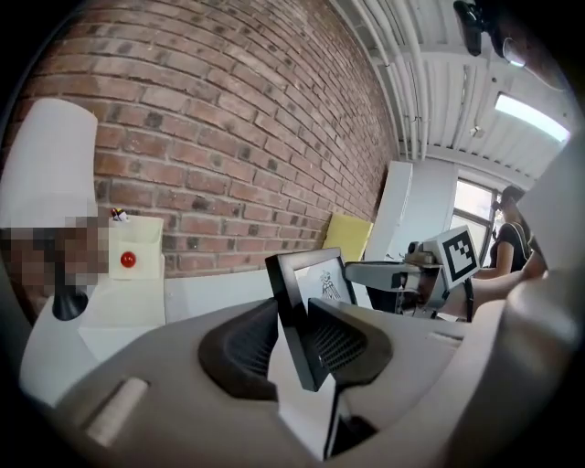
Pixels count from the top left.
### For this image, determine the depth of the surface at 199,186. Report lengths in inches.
12.2

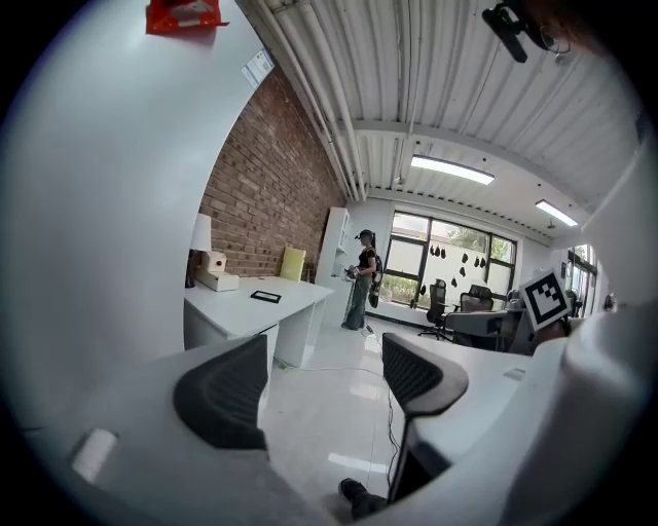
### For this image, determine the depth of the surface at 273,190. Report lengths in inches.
48.7

